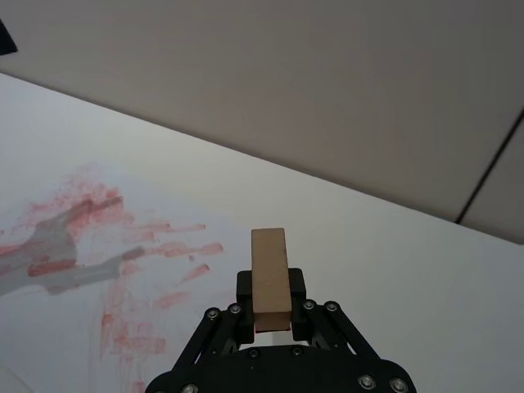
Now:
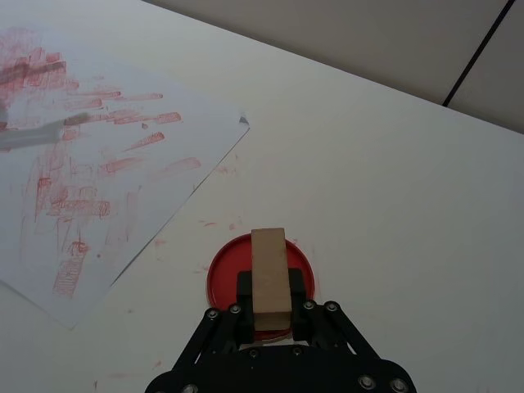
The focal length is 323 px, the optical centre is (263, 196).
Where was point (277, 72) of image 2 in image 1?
[304, 198]
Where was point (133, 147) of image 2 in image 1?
[183, 281]
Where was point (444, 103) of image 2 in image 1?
[457, 221]
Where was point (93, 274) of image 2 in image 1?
out of view
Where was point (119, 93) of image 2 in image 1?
[168, 225]
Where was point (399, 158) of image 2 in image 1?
[422, 282]
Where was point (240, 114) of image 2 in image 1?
hidden
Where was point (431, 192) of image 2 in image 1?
[456, 318]
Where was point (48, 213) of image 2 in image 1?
[112, 351]
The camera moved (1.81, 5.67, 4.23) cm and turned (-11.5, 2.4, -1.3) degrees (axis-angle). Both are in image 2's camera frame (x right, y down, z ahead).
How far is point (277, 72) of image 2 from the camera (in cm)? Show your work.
Match in image 1: (304, 198)
Lens distortion: small
Corrected for the turn = (304, 198) rotated by (11.5, -2.4, 1.3) degrees = (292, 133)
Disparity in y = 133 - 72 = 61 px
Pixels from centre = 133 - 196 = -63 px
Depth = (focal length * move down - pixels from centre * move ahead) / disparity = (323 * 5.67 - (-63) * 4.23) / 61 = (1831.41 - (-266.49)) / 61 = 2097.9 / 61 = 34.4 cm
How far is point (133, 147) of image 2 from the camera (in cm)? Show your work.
Match in image 1: (183, 281)
Lens distortion: small
Corrected for the turn = (183, 281) rotated by (11.5, -2.4, 1.3) degrees = (170, 213)
Disparity in y = 213 - 147 = 66 px
Pixels from centre = 213 - 196 = 17 px
Depth = (focal length * move down - pixels from centre * move ahead) / disparity = (323 * 5.67 - 17 * 4.23) / 66 = (1831.41 - 71.91) / 66 = 1759.5 / 66 = 26.7 cm
